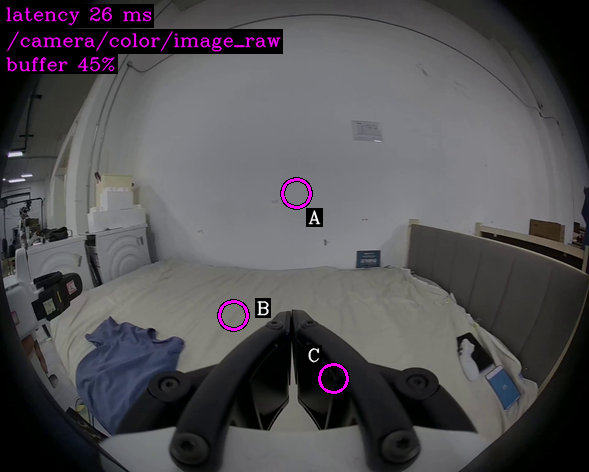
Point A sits 115 cm from the camera.
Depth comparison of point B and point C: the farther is point B.
